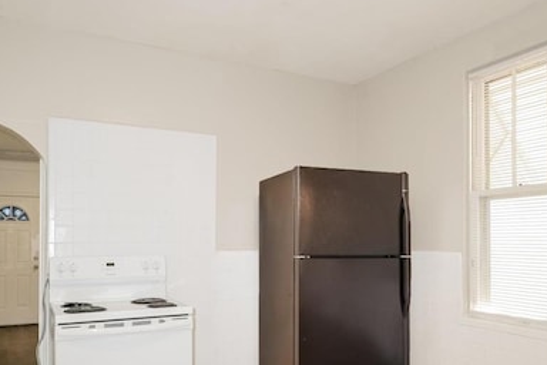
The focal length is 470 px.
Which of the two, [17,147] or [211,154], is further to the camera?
[17,147]

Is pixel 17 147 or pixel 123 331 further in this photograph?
pixel 17 147

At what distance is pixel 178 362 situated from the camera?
2.52 m

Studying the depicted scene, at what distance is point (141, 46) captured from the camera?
3.33 metres

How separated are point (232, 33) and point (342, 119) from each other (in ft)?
4.53

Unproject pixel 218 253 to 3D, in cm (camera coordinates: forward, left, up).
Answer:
(343, 41, -53)

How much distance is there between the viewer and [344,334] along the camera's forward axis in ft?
9.84

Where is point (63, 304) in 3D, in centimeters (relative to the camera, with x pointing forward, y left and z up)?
(270, 128, -74)

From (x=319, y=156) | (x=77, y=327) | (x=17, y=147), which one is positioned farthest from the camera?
(x=17, y=147)

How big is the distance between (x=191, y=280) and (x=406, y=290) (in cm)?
151

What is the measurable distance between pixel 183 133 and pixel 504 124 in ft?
6.96

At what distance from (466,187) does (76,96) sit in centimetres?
264

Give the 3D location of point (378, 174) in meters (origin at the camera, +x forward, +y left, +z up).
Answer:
(3.19, -0.70, 0.04)

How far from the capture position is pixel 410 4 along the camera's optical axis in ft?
9.48

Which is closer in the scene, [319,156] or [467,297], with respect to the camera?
[467,297]

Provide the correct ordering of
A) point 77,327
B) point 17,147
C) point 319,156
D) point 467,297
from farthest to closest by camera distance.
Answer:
point 17,147, point 319,156, point 467,297, point 77,327

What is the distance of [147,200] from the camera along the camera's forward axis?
125 inches

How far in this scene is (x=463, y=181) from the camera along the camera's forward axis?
3161 millimetres

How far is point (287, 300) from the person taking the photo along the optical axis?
3044mm

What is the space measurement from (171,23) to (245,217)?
1453mm

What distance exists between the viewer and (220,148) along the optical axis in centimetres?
354

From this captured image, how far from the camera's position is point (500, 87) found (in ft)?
10.2

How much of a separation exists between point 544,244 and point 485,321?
588 mm
